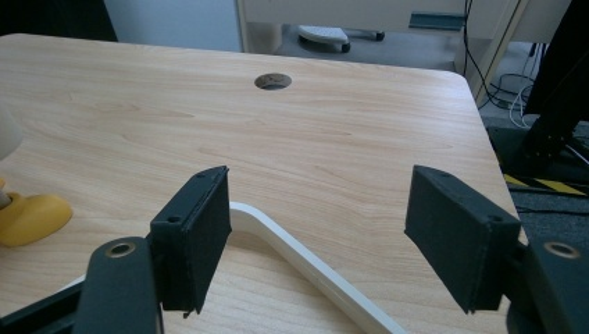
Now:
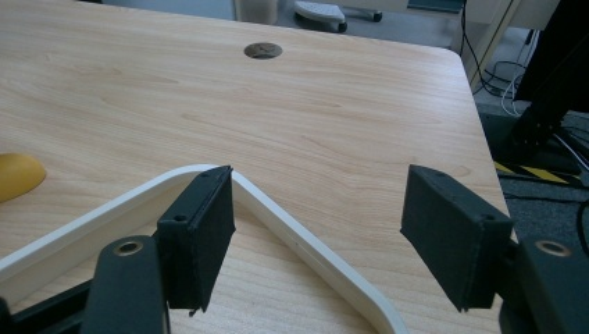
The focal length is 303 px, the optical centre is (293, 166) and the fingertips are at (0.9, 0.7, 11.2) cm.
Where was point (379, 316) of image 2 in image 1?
out of view
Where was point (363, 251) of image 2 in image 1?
[382, 283]
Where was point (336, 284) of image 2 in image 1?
[358, 319]
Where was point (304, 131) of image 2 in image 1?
[318, 161]
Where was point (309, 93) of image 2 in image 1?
[319, 123]
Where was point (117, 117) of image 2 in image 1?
[137, 153]
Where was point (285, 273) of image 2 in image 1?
[307, 308]
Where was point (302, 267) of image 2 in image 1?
[323, 302]
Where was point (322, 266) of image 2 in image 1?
[344, 301]
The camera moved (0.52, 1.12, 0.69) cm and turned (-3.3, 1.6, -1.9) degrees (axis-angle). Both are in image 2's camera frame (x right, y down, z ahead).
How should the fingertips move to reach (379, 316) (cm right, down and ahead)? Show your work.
Match in image 1: out of view, so can't triangulate
Estimated depth ≈ 14.5 cm
Right of the camera = (x − centre x) × depth ÷ focal length = (379 − 293) × 14.5 ÷ 303 = 4.1 cm
Down from the camera = (y − centre y) × depth ÷ focal length = (316 − 166) × 14.5 ÷ 303 = 7.2 cm
Offset = (right, down, depth) − fingertips = (4.1, 7.2, 14.5) − (0.9, 0.7, 11.2) = (3.2, 6.5, 3.3) cm
Would the fingertips close on that exact spot? no
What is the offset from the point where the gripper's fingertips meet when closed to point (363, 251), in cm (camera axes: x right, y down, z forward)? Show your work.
Match in image 1: (382, 283)
Lens distortion: small, but the shift is too small to rely on once the turn is undone
Estimated depth ≈ 19.1 cm
Right of the camera = (x − centre x) × depth ÷ focal length = (363 − 293) × 19.1 ÷ 303 = 4.4 cm
Down from the camera = (y − centre y) × depth ÷ focal length = (251 − 166) × 19.1 ÷ 303 = 5.4 cm
Offset = (right, down, depth) − fingertips = (4.4, 5.4, 19.1) − (0.9, 0.7, 11.2) = (3.5, 4.7, 7.9) cm
Would the fingertips close on that exact spot? no
